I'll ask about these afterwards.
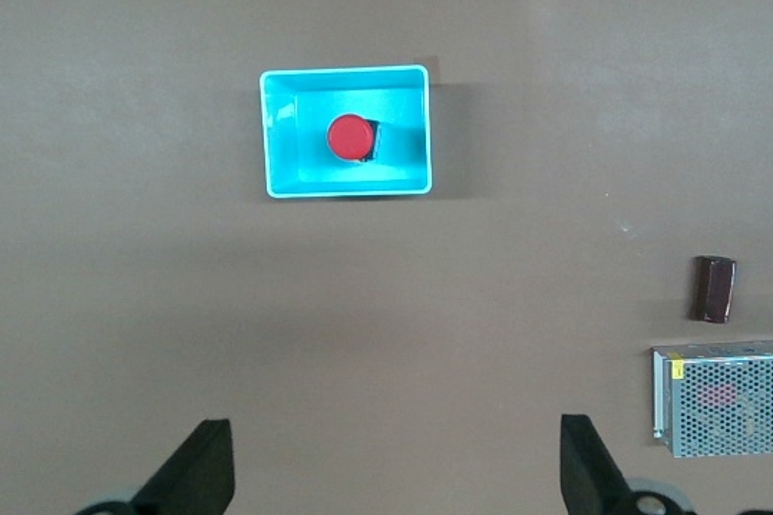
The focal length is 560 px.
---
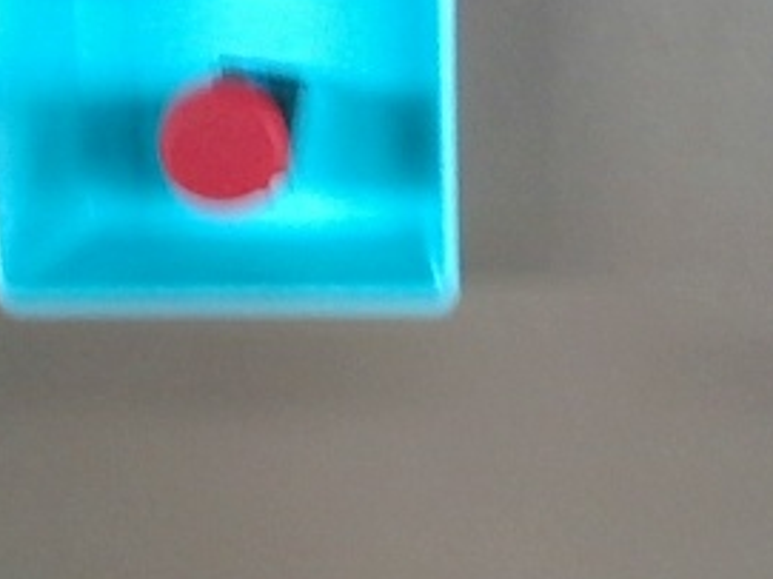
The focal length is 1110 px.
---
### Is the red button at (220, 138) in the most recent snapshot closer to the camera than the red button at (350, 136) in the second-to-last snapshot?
yes

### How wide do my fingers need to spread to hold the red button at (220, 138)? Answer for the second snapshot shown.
40 mm

